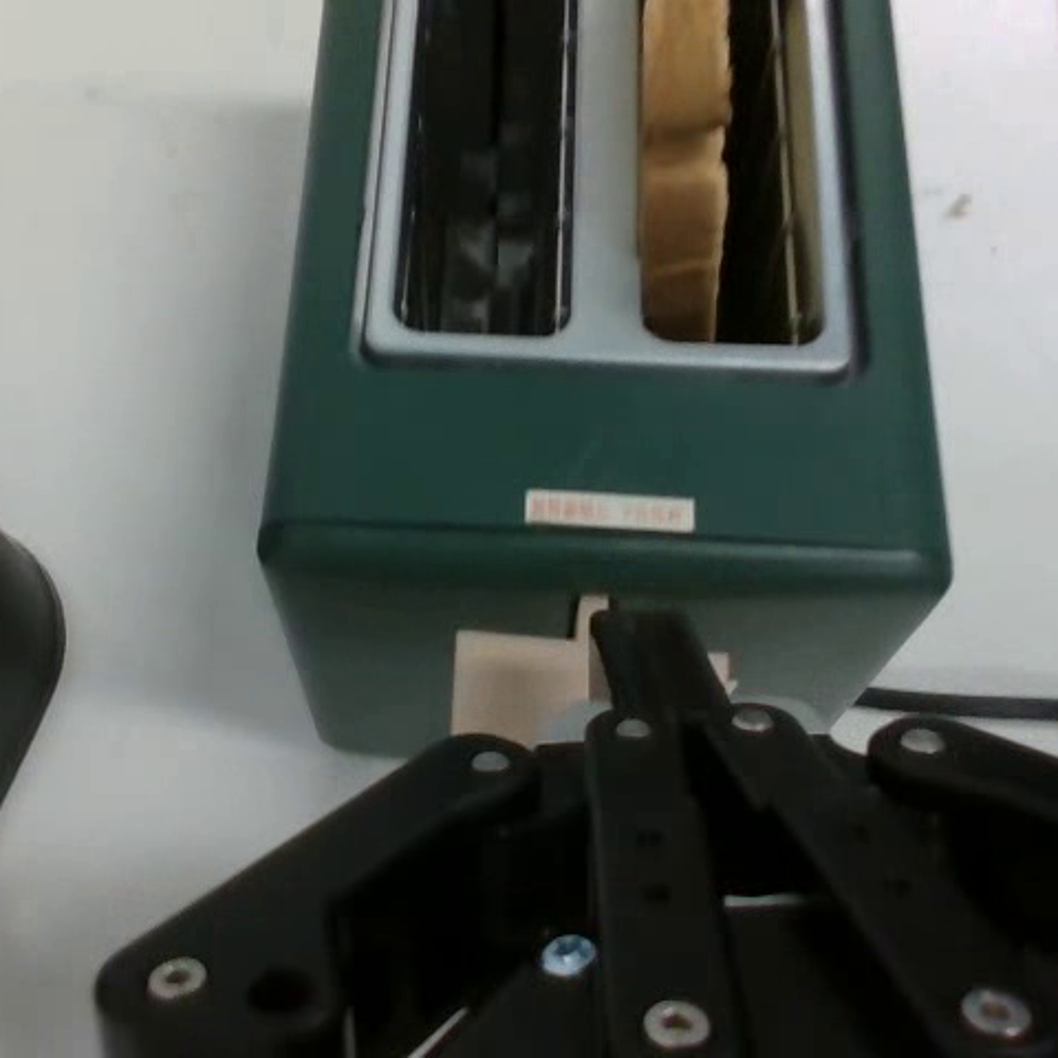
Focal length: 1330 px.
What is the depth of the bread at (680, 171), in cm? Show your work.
Actual size ≈ 1.6 cm
Endpoints: (638, 171), (726, 171)
Size in the image = 726 − 638 = 88 px
Distance = focal length × actual size / size in the image = 1330 × 1.6 / 88 = 24.2 cm
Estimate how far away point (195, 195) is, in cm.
47.7
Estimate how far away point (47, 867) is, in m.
0.374
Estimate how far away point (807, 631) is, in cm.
25.5
